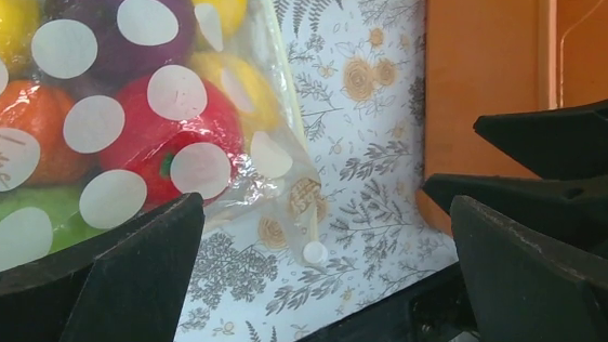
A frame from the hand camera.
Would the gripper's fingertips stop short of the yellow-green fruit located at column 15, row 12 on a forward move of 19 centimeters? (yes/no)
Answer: No.
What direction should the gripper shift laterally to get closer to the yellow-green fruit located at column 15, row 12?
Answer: Left.
